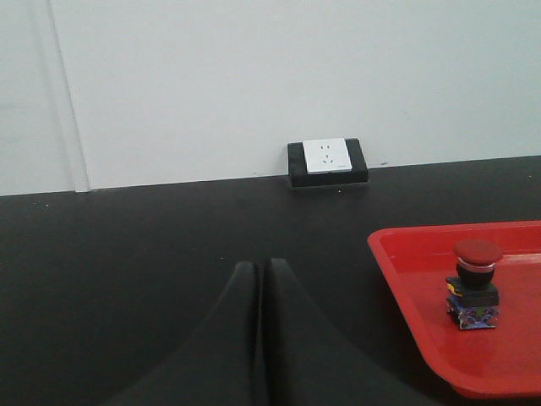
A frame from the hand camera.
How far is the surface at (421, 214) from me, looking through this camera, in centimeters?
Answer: Roughly 65.2 cm from the viewpoint.
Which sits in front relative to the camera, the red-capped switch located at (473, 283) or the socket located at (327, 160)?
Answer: It looks like the red-capped switch is nearer.
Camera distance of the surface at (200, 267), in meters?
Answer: Approximately 0.544 m.
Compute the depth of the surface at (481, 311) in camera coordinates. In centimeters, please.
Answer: It's roughly 38.0 cm from the lens.
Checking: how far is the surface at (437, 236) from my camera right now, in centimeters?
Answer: 51.7 cm from the camera.
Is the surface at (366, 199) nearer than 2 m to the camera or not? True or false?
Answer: True
